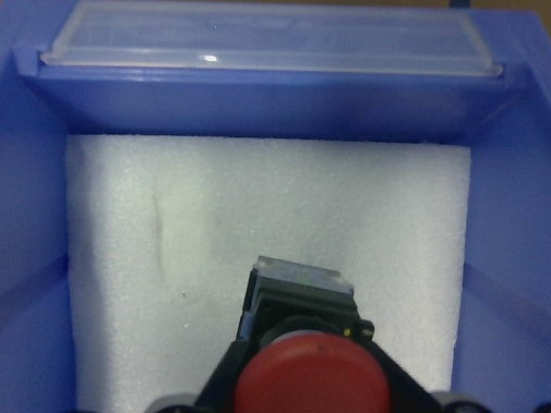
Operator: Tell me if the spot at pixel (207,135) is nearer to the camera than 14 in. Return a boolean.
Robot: True
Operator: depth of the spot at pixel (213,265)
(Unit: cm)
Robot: The camera is separated from the spot at pixel (213,265) by 23.1 cm.
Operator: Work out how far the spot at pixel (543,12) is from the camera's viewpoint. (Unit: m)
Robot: The camera sees the spot at pixel (543,12) at a depth of 0.245 m.
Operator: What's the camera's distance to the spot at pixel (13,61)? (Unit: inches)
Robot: The spot at pixel (13,61) lies at roughly 7.3 in from the camera.
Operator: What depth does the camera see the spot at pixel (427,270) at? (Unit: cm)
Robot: Measured from the camera, the spot at pixel (427,270) is 23.8 cm away.
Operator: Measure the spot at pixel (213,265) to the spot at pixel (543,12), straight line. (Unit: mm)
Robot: From the spot at pixel (213,265) to the spot at pixel (543,12) it is 201 mm.
